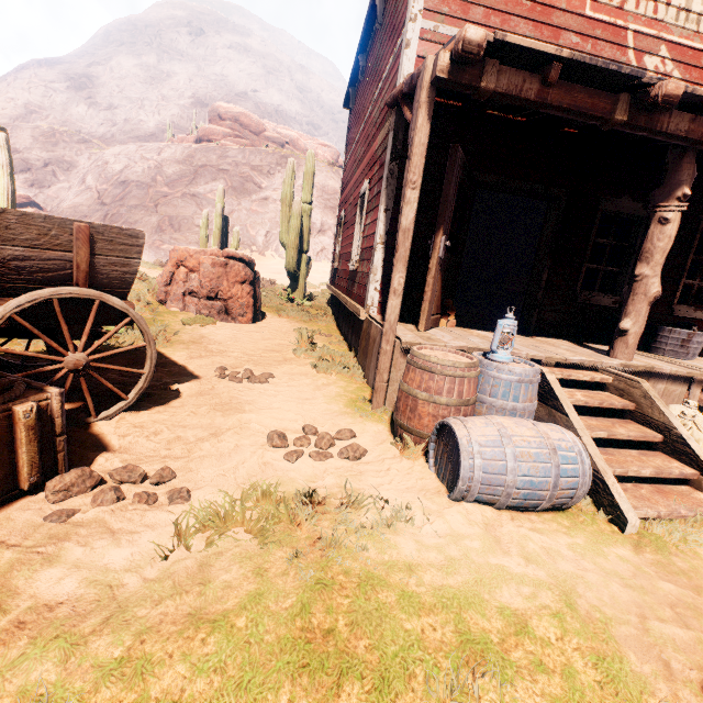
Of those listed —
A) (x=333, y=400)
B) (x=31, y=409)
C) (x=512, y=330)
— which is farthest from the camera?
(x=333, y=400)

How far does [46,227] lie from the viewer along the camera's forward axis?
2.51 meters

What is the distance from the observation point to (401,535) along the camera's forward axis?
204 cm

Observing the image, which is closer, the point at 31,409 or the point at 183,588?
the point at 183,588

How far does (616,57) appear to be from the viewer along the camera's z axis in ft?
17.3

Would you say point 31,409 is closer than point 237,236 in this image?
Yes

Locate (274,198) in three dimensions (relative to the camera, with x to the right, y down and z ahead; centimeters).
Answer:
(-720, -1425, 3269)

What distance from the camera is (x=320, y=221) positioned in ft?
107

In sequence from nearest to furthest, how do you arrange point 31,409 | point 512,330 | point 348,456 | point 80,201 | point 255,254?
point 31,409 < point 348,456 < point 512,330 < point 255,254 < point 80,201

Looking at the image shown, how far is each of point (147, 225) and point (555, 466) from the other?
3719 cm

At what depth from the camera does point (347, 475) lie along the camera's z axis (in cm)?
269

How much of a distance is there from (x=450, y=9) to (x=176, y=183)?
1439 inches

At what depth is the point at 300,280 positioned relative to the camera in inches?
470

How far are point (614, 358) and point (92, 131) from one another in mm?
84128

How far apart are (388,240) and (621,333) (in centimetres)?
335

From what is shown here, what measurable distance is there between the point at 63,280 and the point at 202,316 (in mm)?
4707

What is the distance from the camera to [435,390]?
2.99m

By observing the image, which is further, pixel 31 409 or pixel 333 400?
pixel 333 400

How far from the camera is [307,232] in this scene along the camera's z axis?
11.7 m

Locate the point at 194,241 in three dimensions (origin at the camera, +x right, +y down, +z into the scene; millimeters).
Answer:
(-13387, -9442, 30062)

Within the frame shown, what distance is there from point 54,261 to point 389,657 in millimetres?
3231

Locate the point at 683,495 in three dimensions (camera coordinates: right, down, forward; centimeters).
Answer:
(284, 124, 301)

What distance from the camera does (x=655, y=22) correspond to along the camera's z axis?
17.2 ft
